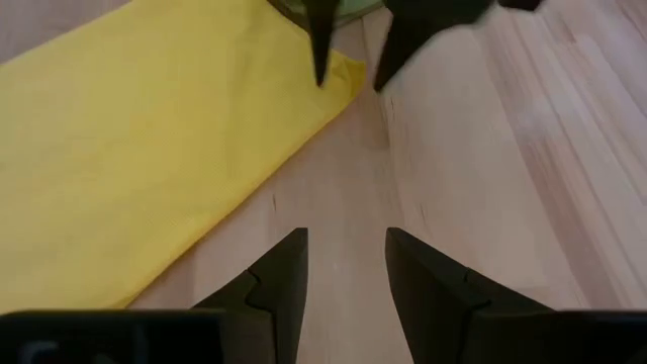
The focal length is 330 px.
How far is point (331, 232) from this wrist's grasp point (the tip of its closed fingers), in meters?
0.10

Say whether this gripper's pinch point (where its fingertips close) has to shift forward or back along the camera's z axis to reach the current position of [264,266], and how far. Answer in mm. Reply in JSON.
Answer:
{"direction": "back", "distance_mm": 33}

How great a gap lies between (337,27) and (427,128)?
127 millimetres

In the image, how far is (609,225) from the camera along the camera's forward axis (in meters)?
0.24

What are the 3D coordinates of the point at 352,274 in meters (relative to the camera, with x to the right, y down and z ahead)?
(0.018, 0.055, 0.201)

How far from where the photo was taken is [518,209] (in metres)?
0.24

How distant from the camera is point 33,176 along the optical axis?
201 millimetres

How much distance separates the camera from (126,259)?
0.18 m

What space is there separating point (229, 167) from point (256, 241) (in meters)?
0.05

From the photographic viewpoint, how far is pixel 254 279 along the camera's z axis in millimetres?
70

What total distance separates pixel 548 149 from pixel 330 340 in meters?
0.23

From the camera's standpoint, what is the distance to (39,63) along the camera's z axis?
236 mm

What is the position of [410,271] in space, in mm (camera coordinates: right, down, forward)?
(23, 23, 86)

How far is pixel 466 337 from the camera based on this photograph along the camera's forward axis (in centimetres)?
6.1

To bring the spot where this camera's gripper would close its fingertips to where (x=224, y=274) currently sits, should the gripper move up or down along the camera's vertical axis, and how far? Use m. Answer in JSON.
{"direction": "down", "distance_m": 0.034}

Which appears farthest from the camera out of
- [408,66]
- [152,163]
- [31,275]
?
[408,66]

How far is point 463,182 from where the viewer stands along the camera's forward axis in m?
0.24

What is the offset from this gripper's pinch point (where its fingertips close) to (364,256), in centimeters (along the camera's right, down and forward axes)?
(1.6, 2.7, 9.9)

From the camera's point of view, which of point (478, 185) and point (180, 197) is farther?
point (478, 185)

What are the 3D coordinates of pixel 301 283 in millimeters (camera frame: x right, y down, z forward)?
(-5, 26, 86)

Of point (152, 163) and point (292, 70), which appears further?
point (292, 70)

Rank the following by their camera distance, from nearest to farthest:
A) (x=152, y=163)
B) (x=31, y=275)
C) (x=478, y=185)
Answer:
(x=31, y=275) < (x=152, y=163) < (x=478, y=185)

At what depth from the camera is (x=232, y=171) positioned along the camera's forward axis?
21.9cm

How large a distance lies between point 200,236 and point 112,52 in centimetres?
17.0

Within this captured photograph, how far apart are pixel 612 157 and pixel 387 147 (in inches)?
7.74

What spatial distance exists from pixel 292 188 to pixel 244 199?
0.03 m

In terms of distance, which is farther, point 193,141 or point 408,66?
point 408,66
